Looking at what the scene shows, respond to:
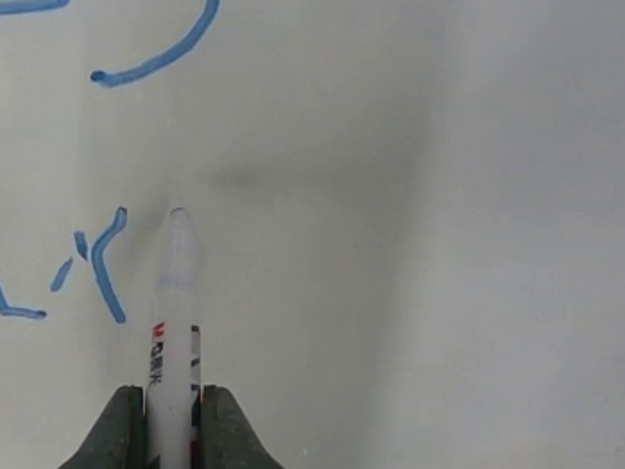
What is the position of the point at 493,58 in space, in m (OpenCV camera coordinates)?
(0.040, -0.039, 0.189)

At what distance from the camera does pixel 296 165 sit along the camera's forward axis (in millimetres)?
197

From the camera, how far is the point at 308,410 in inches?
9.86

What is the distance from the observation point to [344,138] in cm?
19.5

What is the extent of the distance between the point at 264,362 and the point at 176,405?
114 millimetres

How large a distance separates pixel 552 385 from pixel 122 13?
0.182 meters

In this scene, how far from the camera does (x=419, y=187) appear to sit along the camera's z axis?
20.7 centimetres

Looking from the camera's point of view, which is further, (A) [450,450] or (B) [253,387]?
(A) [450,450]

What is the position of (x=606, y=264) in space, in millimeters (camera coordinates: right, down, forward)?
(81, 9, 235)

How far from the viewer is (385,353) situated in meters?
0.244

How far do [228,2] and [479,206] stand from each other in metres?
0.087

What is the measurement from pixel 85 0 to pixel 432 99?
0.272 feet

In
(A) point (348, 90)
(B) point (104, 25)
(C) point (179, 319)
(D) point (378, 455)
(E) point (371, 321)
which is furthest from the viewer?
(D) point (378, 455)

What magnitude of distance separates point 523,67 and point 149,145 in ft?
0.289

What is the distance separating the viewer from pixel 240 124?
0.187 meters

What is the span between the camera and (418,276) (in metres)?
0.229

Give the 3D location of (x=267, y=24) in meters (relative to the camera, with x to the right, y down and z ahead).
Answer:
(-0.011, -0.046, 0.175)

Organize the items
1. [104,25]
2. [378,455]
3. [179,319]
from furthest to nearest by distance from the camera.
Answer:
1. [378,455]
2. [104,25]
3. [179,319]

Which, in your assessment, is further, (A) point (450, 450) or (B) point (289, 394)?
(A) point (450, 450)

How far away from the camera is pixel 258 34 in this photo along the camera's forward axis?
176 mm

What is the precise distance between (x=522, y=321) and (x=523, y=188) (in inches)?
2.01

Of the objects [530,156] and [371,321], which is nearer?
[530,156]

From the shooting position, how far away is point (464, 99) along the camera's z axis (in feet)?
0.638
